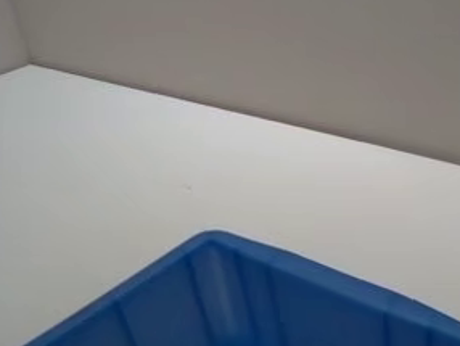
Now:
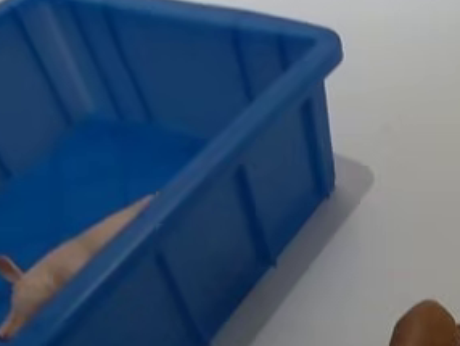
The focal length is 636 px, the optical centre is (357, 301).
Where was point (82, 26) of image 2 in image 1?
[243, 272]
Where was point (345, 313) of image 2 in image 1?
out of view
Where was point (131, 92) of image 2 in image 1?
[273, 329]
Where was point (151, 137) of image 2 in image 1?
out of view
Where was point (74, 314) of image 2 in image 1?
out of view
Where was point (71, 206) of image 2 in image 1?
out of view
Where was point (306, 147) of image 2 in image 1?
out of view
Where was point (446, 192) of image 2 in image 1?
out of view
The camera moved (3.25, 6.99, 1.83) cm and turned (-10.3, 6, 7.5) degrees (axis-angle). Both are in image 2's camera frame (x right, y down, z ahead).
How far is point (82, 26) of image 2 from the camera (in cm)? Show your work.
In image 1: (243, 272)
Lens distortion: small
With the camera's turn undone = (243, 272) rotated by (10.3, -6, -7.5) degrees = (159, 174)
Shift in y = 174 − 26 = 148 px
Pixels from centre = 174 − 301 = -127 px
Depth = (focal length × move down − pixels from centre × move ahead) ÷ shift = (636 × 6.99 − (-127) × 1.83) ÷ 148 = (4445.64 − (-232.41)) ÷ 148 = 4678.05 ÷ 148 = 31.6 cm
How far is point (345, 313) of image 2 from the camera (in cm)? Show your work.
In image 1: out of view, so can't triangulate
Estimated depth ≈ 25.1 cm
